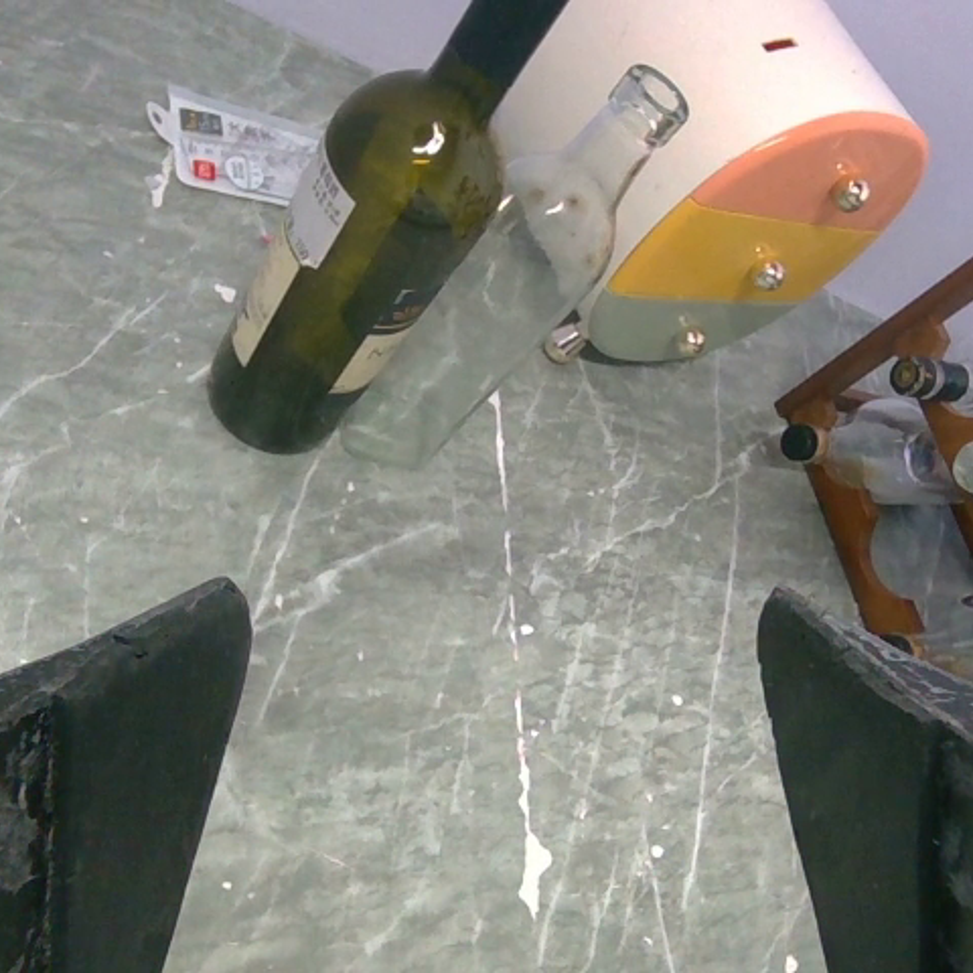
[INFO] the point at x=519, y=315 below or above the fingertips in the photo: above
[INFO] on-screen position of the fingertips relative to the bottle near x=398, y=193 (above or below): below
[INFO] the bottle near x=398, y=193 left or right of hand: left
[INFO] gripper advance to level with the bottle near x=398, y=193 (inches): 8.5
